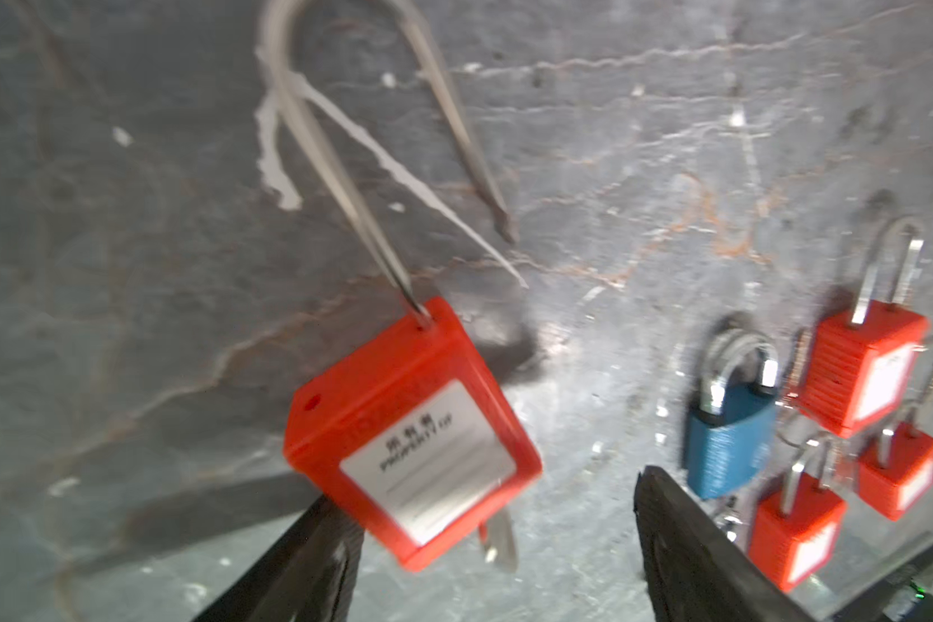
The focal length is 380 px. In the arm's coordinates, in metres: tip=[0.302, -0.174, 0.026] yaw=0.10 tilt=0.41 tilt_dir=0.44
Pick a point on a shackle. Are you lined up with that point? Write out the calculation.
Shackle: pixel (337, 79)
Going straight down, the gripper lands at: (473, 448)
Gap right in the picture ≈ -0.025 m
Gap up in the picture ≈ 0.089 m
Picture right, in the arm's axes = (cos(yaw), sin(yaw)) = (cos(0.10), sin(0.10)) = (0.995, 0.100)
Picture up, in the arm's axes = (-sin(yaw), cos(yaw)) = (-0.100, 0.995)
Move = gap right × picture right + gap up × picture up = -0.025 × (0.995, 0.100) + 0.089 × (-0.100, 0.995) = (-0.034, 0.086) m
New position = tip + move = (0.302, -0.174) + (-0.034, 0.086) = (0.268, -0.088) m
Distance to move = √((-0.034)² + 0.086²) = 0.092 m
Lined up (within 0.02 m)? 0.092 ≥ 0.02, so no
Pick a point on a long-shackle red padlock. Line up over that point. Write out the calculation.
Long-shackle red padlock: pixel (413, 434)
Going straight down, the gripper lands at: (473, 448)
Gap right in the picture ≈ -0.019 m
Gap up in the picture ≈ 0.029 m
Picture right, in the arm's axes = (cos(yaw), sin(yaw)) = (cos(0.10), sin(0.10)) = (0.995, 0.100)
Picture up, in the arm's axes = (-sin(yaw), cos(yaw)) = (-0.100, 0.995)
Move = gap right × picture right + gap up × picture up = -0.019 × (0.995, 0.100) + 0.029 × (-0.100, 0.995) = (-0.022, 0.027) m
New position = tip + move = (0.302, -0.174) + (-0.022, 0.027) = (0.280, -0.147) m
Distance to move = √((-0.022)² + 0.027²) = 0.035 m
Lined up to begin with (within 0.02 m)? 0.035 ≥ 0.02, so no
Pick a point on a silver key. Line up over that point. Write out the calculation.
Silver key: pixel (500, 538)
Going straight down, the gripper lands at: (473, 448)
Gap right in the picture ≈ 0.009 m
Gap up in the picture ≈ -0.040 m
Picture right, in the arm's axes = (cos(yaw), sin(yaw)) = (cos(0.10), sin(0.10)) = (0.995, 0.100)
Picture up, in the arm's axes = (-sin(yaw), cos(yaw)) = (-0.100, 0.995)
Move = gap right × picture right + gap up × picture up = 0.009 × (0.995, 0.100) + (-0.040) × (-0.100, 0.995) = (0.013, -0.039) m
New position = tip + move = (0.302, -0.174) + (0.013, -0.039) = (0.315, -0.213) m
Distance to move = √(0.013² + (-0.039)²) = 0.041 m
Lined up to begin with (within 0.02 m)? 0.041 ≥ 0.02, so no
